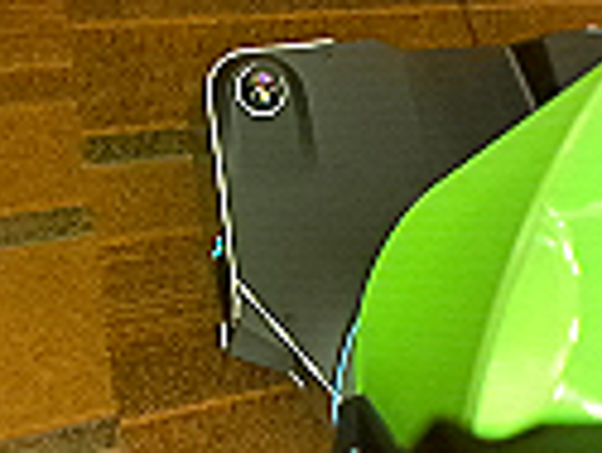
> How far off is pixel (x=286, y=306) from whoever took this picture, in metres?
0.413 metres.
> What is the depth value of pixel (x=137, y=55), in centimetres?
73.2 centimetres.
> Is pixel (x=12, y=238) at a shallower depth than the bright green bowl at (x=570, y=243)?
No.
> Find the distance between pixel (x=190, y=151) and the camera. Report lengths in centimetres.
73.0 centimetres.
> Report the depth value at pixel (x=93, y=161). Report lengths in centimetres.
70.1 centimetres.
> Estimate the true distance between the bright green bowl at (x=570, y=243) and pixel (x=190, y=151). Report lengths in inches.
25.4 inches.
